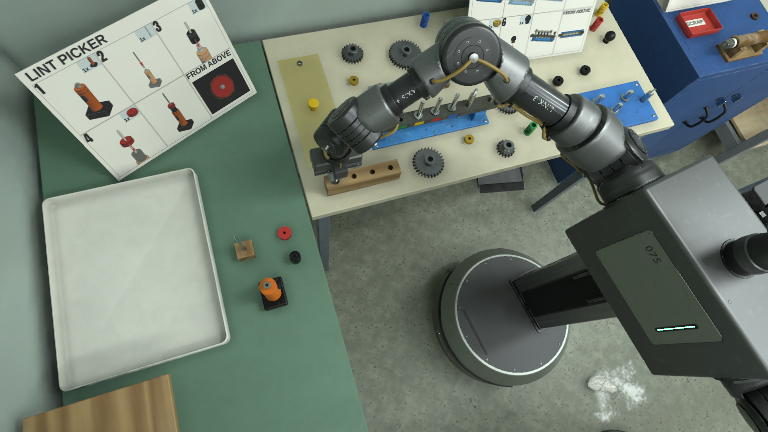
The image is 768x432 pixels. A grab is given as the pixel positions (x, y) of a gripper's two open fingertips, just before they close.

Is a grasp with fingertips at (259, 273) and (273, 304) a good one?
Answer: Yes

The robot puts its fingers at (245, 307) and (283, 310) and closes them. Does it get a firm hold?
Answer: No

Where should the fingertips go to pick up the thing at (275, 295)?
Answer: [[251, 295], [287, 284]]

